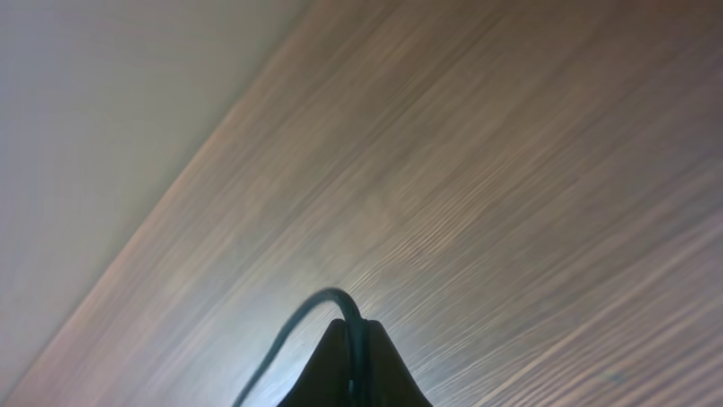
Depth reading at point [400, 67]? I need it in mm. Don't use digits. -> four hundred nineteen millimetres
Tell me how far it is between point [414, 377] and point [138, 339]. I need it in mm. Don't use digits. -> four hundred fifty-one millimetres
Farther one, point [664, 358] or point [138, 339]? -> point [138, 339]
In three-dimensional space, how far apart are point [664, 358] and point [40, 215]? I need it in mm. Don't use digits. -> seven hundred thirty-two millimetres
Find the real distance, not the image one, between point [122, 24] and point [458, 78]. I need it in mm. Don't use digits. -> three hundred eighty-five millimetres
